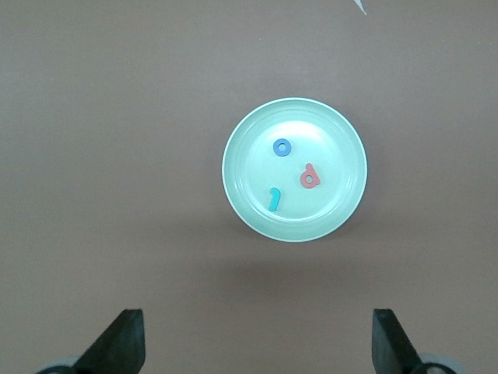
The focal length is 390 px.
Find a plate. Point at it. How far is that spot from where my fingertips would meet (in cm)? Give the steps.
Where the fingertips would meet: at (259, 317), depth ≈ 16.4 cm
Plate: at (295, 164), depth ≈ 54.8 cm
Forward = object depth - fingertip depth = 54.8 - 16.4 = 38.4 cm
Right of the fingertips ≈ 2.6 cm
Down from the fingertips ≈ -7.2 cm
Distance = √(forward² + right² + down²) = √(38.4² + 2.6² + (-7.2)²) = 39.2 cm
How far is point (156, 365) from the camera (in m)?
0.579
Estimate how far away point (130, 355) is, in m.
0.136
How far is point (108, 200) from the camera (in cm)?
56.0
